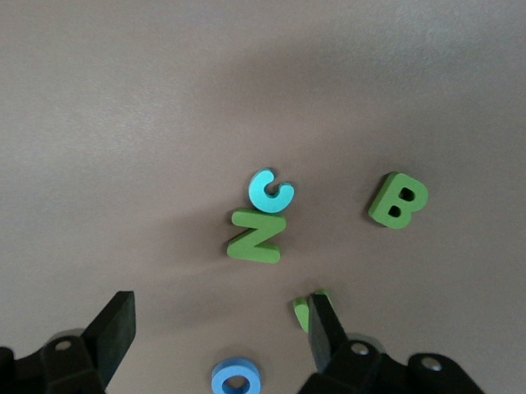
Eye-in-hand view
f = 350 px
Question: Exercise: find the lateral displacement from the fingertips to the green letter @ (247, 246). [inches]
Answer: right: 0.5 inches

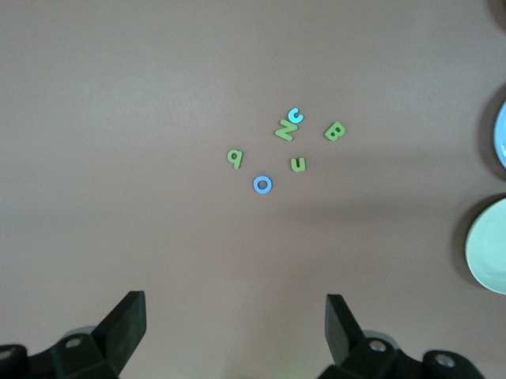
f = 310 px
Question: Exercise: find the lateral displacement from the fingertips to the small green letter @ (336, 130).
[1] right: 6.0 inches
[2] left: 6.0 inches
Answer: [1]

